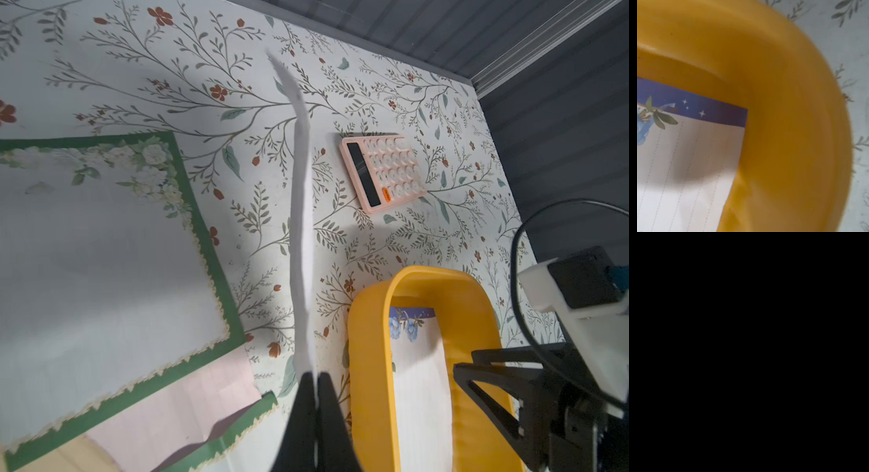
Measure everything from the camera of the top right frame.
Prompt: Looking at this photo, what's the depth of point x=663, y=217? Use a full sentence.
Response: Point x=663, y=217 is at a depth of 0.126 m.

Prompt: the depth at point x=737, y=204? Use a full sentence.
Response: From the lens, point x=737, y=204 is about 0.134 m away.

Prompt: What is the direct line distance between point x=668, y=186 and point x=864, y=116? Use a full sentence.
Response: The segment joining point x=668, y=186 and point x=864, y=116 has a length of 0.118 m.

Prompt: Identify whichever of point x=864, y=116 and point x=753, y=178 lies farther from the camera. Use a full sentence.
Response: Checking point x=864, y=116 against point x=753, y=178, the farther from the camera turns out to be point x=864, y=116.

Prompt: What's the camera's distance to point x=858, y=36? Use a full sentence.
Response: The image puts point x=858, y=36 at a depth of 0.153 m.

